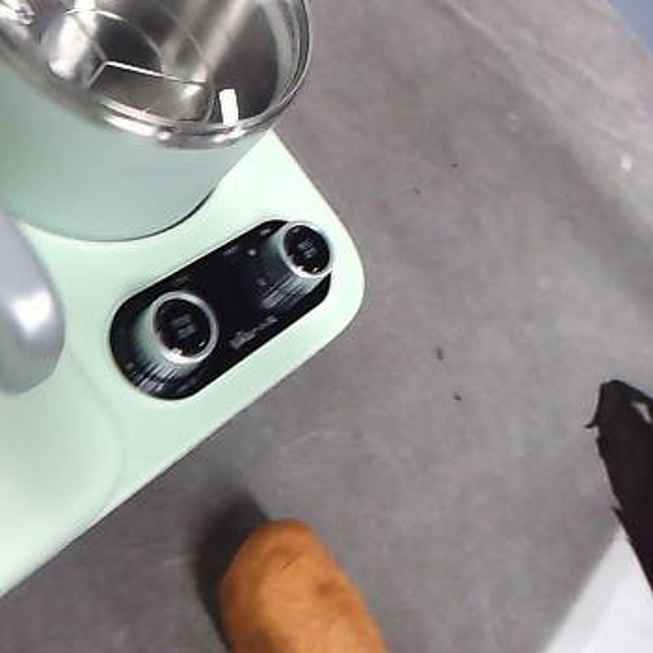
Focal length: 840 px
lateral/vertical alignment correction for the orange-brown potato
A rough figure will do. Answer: Right 0 cm; down 21 cm
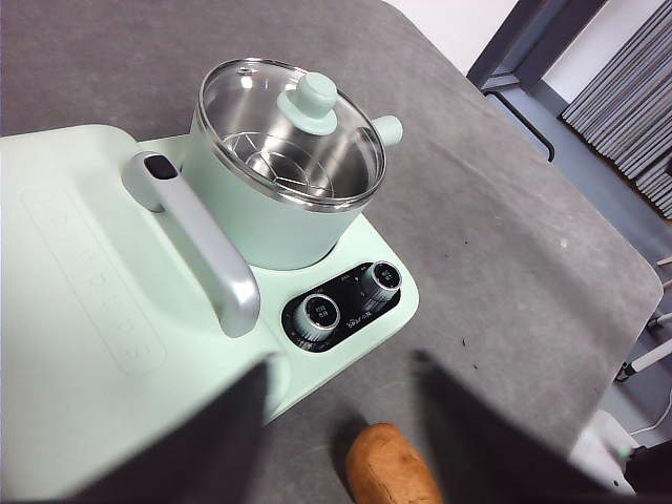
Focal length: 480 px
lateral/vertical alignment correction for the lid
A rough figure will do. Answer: Left 5 cm; up 3 cm
